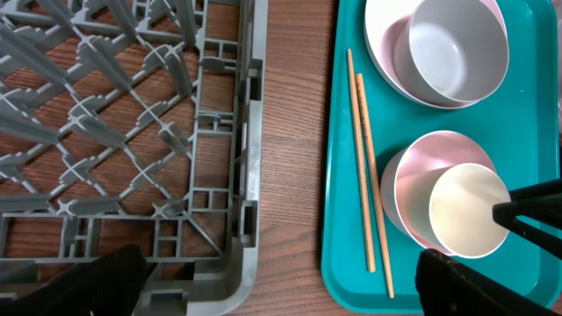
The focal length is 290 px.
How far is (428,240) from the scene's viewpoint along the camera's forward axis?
0.239 metres

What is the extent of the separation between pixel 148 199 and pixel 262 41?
17.1 cm

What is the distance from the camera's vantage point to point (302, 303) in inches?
11.11

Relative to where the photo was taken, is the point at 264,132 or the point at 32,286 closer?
the point at 32,286

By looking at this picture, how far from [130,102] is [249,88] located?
0.458 feet

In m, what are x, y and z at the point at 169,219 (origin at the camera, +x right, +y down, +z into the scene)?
(-0.098, 0.053, 0.249)

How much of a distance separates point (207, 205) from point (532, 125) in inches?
16.39

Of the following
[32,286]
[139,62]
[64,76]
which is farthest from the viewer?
[139,62]

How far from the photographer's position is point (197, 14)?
0.272 metres

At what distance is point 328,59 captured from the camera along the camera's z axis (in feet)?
1.041

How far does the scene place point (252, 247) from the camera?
0.583 feet

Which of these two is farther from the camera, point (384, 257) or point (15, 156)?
point (384, 257)

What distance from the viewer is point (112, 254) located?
0.082m

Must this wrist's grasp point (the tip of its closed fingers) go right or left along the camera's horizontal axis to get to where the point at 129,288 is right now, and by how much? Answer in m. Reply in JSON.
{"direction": "left", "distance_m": 0.045}

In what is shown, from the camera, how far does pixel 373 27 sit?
316mm

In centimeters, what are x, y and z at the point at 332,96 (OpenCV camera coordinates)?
(5.2, -6.5, 29.7)

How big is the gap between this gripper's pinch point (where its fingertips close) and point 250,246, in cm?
8.9

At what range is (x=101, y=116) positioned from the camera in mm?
260

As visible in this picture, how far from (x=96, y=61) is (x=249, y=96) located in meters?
0.107

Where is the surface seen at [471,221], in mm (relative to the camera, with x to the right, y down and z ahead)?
(156, 52, 233)

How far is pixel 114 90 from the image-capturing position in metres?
0.249

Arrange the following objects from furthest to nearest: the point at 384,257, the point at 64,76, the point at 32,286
the point at 384,257 → the point at 64,76 → the point at 32,286

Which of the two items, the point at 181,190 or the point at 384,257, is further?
the point at 384,257

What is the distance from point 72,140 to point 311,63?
24.3 cm

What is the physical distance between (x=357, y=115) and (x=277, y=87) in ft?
0.303

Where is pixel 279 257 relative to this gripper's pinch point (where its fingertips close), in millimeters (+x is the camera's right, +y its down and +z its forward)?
(-1, 64, 187)

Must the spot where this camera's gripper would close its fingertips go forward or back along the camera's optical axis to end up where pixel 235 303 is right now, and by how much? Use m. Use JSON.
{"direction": "forward", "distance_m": 0.077}
